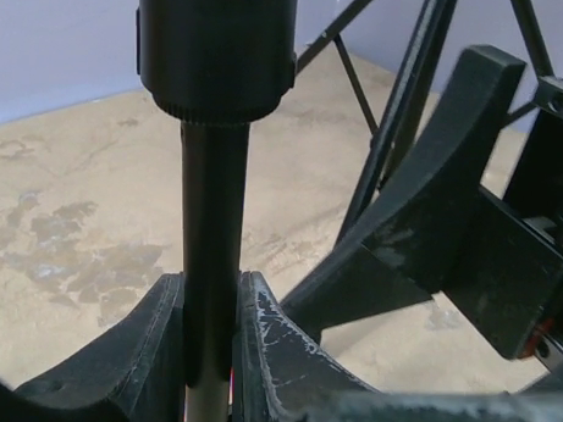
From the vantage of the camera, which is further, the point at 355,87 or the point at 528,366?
the point at 355,87

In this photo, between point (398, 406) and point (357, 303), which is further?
point (357, 303)

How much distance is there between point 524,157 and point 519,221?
0.078 feet

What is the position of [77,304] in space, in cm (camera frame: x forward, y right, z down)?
(37.2, -14.8, 6.8)

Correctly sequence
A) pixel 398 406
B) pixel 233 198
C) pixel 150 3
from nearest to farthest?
pixel 398 406 < pixel 150 3 < pixel 233 198

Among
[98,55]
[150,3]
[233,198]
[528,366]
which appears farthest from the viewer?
[98,55]

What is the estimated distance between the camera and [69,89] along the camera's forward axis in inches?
24.33

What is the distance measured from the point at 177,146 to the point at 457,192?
41.3cm

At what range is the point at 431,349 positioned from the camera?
0.386 meters

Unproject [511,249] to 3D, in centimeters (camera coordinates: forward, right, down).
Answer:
(18.5, 7.8, 1.3)

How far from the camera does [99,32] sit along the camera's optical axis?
0.610m

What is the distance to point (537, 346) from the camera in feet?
0.620

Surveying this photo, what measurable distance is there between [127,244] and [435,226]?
299 mm

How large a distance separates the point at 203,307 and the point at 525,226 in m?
0.121

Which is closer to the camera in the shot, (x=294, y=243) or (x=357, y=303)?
(x=357, y=303)

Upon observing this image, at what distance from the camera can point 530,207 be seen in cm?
18.7

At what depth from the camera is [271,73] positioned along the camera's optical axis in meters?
0.077

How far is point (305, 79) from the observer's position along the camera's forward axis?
2.386ft

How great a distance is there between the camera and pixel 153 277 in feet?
1.323

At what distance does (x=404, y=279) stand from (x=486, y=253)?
3.0 cm

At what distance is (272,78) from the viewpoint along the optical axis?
0.078 m

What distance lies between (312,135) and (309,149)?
0.099 feet

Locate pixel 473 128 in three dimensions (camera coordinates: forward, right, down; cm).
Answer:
(17.0, 6.0, -2.6)
